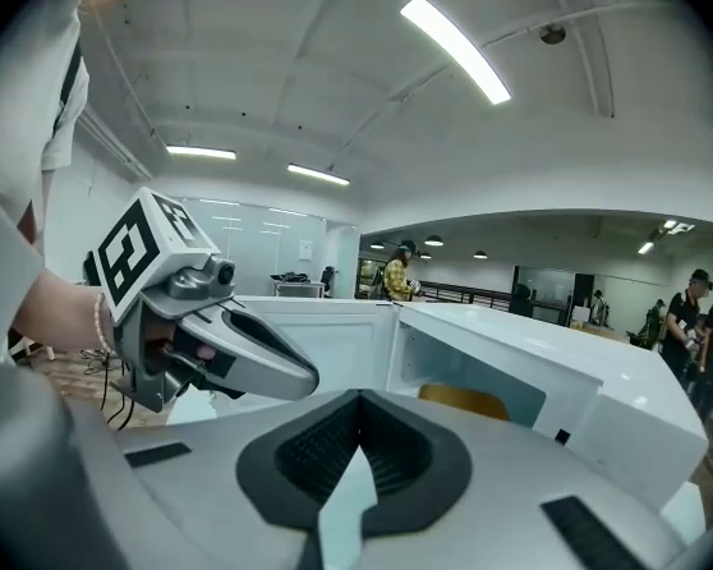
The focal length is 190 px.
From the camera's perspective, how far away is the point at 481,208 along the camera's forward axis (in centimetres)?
239.8

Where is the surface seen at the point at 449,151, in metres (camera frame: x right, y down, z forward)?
(1.560, -2.283, 2.738)

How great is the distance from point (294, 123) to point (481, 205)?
11.239 feet

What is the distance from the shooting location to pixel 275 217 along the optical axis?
408.3 cm

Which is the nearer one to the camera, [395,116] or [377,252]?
[395,116]

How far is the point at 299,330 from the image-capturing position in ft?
1.071

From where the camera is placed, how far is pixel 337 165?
13.567ft

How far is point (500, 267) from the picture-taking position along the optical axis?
4.463 metres

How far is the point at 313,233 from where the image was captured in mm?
4597

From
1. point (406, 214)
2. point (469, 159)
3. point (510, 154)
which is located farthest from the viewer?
point (406, 214)

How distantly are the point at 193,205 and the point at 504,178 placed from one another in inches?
216.19

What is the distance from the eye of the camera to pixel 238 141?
3.080 metres

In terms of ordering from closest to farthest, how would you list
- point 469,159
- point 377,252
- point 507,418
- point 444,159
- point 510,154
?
point 507,418, point 510,154, point 469,159, point 444,159, point 377,252

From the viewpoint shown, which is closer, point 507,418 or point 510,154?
point 507,418

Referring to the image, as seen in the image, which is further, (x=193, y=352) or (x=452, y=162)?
(x=452, y=162)

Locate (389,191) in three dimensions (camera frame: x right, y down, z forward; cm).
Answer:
(73.7, -214.7, 414.4)

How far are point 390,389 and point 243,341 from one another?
0.359m

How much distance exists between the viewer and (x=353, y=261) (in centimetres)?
513.5

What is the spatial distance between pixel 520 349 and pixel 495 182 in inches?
121.34

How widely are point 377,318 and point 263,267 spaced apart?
4341 mm

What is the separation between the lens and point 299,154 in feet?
12.110

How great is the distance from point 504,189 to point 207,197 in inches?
207.28

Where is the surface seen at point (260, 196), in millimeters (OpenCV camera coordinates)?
(-2129, -1976, 3831)
